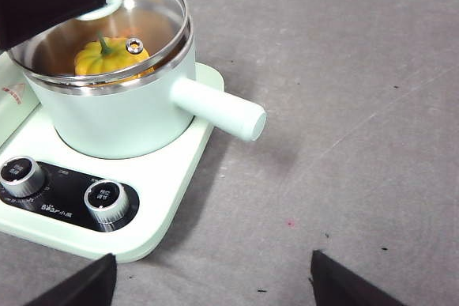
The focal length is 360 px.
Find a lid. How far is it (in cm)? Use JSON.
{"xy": [151, 17], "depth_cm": 36.7}
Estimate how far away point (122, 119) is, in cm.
30.5
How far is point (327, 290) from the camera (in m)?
0.105
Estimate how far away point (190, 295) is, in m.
0.321
